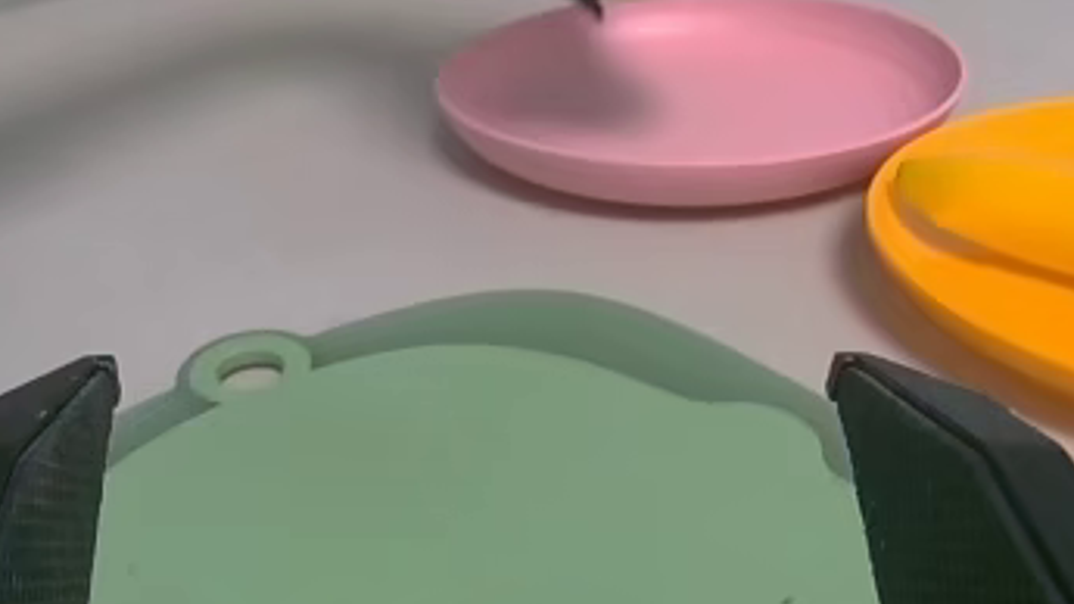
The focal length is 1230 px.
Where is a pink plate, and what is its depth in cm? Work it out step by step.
Position in the image: (705, 94)
Opposite edges: (440, 98), (957, 98)
Apparent size = 957 - 440 = 517 px
Actual size ≈ 17.4 cm
Distance from the camera = focal length * actual size / apparent size = 1230 * 17.4 / 517 = 41.4 cm
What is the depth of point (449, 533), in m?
0.263
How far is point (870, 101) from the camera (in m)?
0.424
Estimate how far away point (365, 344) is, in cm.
33.4
